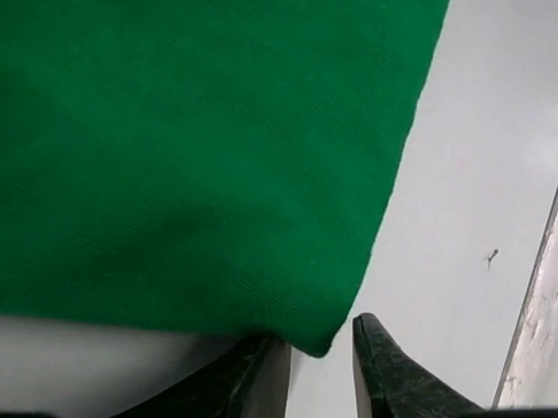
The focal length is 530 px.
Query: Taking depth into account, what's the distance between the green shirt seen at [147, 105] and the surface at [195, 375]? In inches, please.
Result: Approximately 2.1 in
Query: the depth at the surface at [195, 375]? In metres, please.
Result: Approximately 0.097 m
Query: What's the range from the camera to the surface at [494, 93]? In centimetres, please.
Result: Approximately 23.3 cm
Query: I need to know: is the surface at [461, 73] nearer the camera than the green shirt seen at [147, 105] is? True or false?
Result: False
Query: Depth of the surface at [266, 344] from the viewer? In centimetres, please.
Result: Approximately 12.0 cm
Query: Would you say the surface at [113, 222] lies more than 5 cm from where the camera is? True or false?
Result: True
